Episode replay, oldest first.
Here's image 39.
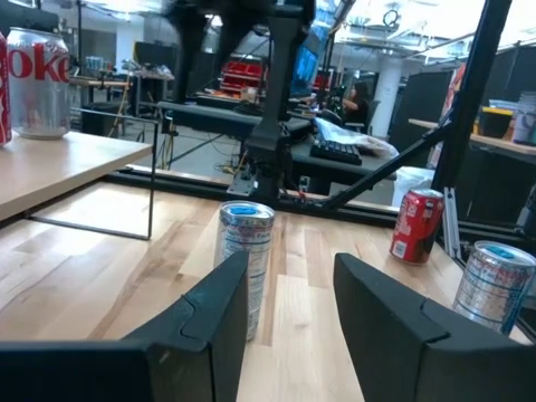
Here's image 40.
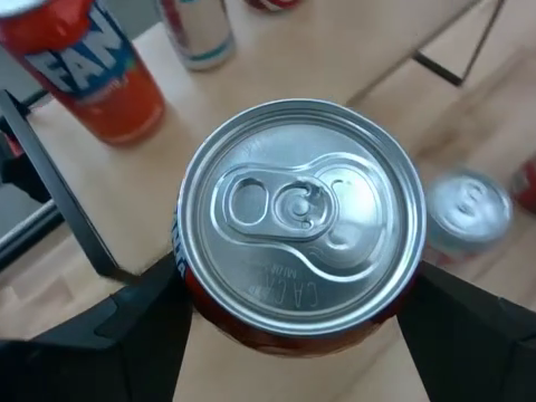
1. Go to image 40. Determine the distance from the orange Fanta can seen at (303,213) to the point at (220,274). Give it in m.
0.024 m
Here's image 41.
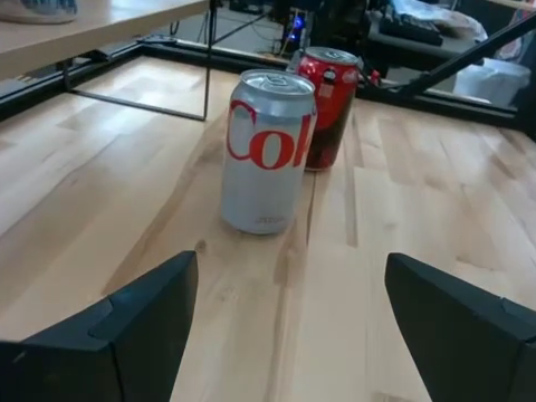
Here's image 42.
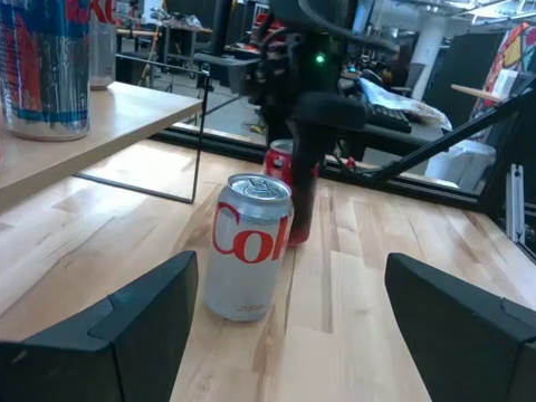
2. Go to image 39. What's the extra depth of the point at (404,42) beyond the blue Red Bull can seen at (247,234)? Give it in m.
3.957 m
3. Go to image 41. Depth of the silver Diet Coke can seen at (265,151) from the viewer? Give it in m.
0.259 m
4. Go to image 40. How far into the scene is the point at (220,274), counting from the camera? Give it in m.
0.082 m
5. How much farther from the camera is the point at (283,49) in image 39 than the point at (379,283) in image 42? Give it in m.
0.255 m
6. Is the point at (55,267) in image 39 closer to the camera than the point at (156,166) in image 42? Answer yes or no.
yes
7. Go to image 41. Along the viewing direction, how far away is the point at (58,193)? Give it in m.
0.316 m
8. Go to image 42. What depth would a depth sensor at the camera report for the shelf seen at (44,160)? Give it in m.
0.210 m
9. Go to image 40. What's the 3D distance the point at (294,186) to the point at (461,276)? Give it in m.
0.330 m
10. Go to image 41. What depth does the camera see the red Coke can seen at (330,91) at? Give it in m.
0.358 m
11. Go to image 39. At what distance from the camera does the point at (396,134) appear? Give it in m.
4.380 m
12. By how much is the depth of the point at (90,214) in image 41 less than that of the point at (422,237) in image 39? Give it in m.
0.294 m
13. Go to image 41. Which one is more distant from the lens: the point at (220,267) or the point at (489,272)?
the point at (489,272)
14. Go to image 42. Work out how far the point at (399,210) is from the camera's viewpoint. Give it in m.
0.657 m
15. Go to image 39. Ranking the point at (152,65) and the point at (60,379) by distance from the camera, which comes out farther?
the point at (152,65)
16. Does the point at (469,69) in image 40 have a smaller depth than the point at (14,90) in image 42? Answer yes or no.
no
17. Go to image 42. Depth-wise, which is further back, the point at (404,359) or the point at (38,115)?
the point at (404,359)
